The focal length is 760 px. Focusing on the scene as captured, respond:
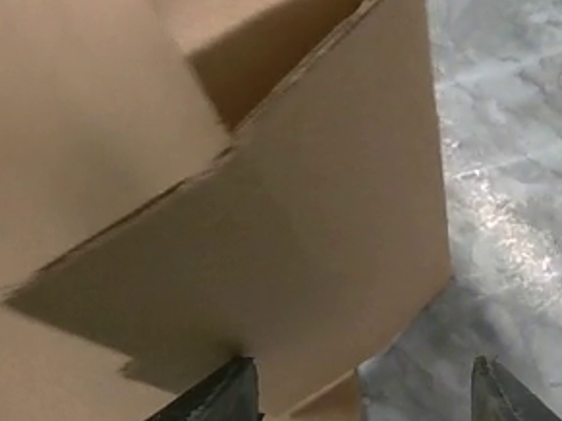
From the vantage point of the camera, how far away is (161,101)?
0.839ft

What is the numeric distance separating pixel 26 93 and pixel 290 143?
7.82 inches

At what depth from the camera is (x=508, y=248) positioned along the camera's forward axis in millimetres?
202

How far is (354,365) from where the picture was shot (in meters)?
0.197

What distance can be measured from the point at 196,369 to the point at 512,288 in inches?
3.76

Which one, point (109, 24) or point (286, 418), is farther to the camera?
point (109, 24)

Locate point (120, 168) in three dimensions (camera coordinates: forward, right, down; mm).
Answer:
(254, -50, -13)

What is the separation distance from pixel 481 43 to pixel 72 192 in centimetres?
13.7

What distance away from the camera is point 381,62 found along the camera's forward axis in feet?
0.326

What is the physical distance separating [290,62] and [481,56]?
14.0 centimetres

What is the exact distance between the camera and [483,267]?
0.667 ft

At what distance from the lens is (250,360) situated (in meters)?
0.141

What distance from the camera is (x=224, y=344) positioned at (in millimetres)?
141

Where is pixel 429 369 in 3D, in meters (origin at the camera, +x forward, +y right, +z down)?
(0.200, 0.040, 0.043)

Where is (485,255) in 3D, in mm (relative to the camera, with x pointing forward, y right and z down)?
(204, 56, 12)

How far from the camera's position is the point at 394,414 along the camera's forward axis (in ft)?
0.657

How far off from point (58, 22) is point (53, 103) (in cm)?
3.0

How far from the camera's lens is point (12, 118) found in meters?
0.274

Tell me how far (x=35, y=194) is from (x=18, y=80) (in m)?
0.043
